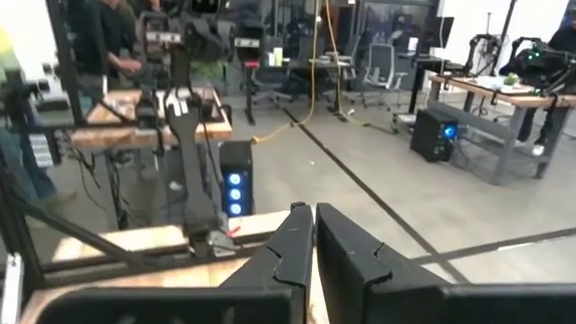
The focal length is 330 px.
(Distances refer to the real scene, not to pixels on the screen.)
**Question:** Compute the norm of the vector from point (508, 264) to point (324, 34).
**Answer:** 3.95 m

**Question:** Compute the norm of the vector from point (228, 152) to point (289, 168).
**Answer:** 1.13 m

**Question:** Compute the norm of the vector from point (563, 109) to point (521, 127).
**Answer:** 0.40 m

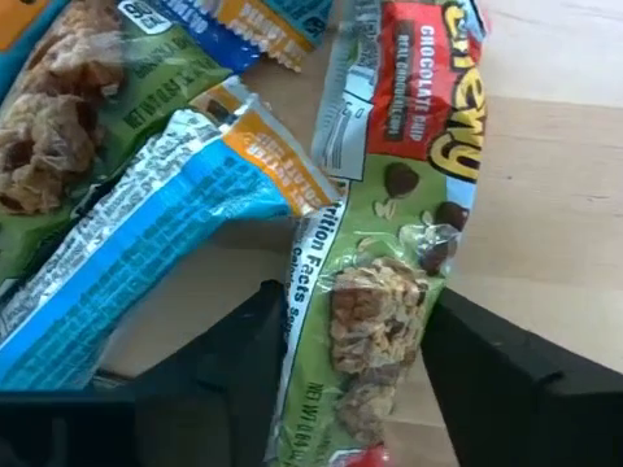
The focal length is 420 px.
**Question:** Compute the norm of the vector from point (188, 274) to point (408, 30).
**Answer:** 0.08 m

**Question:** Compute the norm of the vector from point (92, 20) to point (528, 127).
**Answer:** 0.09 m

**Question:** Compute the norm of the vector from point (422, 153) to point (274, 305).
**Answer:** 0.04 m

